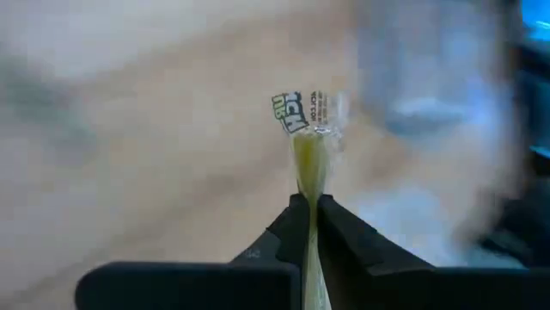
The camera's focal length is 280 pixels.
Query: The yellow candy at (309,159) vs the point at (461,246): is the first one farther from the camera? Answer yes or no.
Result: no
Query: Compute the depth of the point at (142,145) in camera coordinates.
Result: 21.5 centimetres from the camera.
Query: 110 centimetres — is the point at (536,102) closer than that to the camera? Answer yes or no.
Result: yes
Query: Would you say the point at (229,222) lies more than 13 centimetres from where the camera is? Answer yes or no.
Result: yes
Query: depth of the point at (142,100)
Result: Its depth is about 21.2 centimetres.
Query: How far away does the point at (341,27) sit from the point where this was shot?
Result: The point at (341,27) sits about 30.7 centimetres away.
